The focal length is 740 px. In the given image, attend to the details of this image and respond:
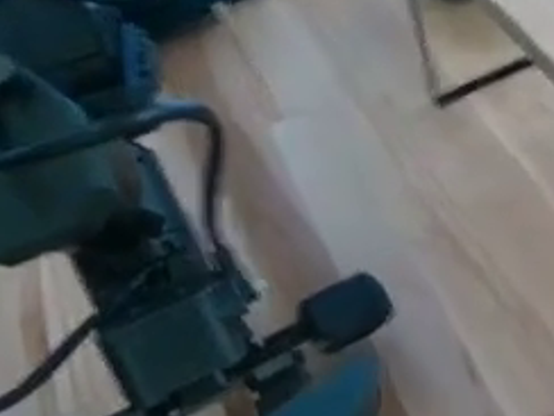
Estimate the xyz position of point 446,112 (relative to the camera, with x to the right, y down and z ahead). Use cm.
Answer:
(11.8, -6.7, 50.6)

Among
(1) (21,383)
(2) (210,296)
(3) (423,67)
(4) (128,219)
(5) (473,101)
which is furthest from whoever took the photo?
(3) (423,67)

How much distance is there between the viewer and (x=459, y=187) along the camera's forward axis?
1.505 ft

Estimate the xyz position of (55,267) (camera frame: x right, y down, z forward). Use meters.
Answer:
(-0.140, 0.040, 0.528)

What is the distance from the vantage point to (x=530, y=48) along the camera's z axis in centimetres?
30.7

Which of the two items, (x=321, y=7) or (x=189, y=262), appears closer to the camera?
(x=189, y=262)

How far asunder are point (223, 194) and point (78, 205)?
0.242m

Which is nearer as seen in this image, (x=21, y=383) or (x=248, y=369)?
(x=248, y=369)

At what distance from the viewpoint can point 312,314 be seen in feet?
1.160

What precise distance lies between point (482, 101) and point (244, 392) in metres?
0.254

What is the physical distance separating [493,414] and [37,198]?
228mm

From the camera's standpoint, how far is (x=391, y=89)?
0.540 meters

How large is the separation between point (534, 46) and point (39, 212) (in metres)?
0.204

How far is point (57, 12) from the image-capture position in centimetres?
32.6

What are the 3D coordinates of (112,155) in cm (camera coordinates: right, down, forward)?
(-5.8, -1.9, 29.4)

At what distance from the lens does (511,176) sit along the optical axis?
0.450m

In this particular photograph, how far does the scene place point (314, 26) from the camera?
620 mm

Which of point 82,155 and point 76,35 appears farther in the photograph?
point 76,35

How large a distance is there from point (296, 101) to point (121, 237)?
10.81 inches

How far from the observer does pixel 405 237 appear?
44.6 centimetres

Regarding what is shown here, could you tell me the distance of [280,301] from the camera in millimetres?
447

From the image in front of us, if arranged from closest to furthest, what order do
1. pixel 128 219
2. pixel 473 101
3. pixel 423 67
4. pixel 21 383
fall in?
1. pixel 128 219
2. pixel 21 383
3. pixel 473 101
4. pixel 423 67
